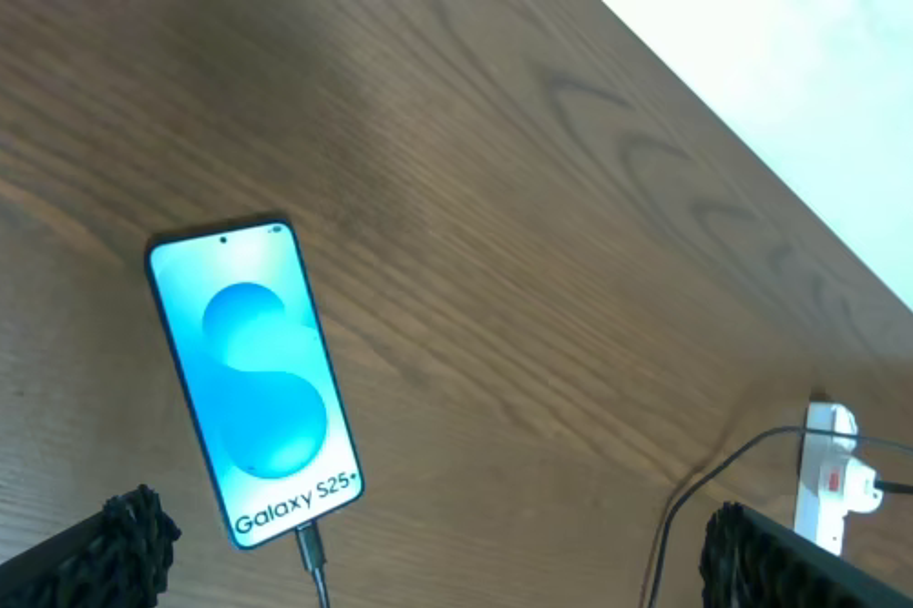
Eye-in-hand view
Q: Left/right offset of the phone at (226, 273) with respect to the end effector?
A: 4.1 in to the left.
Q: How much more forward travel do the fingers need to be level with the phone?
A: Still 8.1 in.
